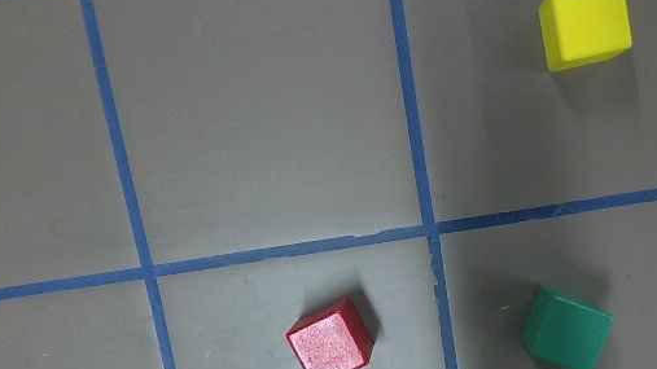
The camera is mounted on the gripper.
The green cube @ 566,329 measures 2.3 inches across.
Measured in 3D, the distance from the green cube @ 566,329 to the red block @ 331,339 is 7.1 inches.
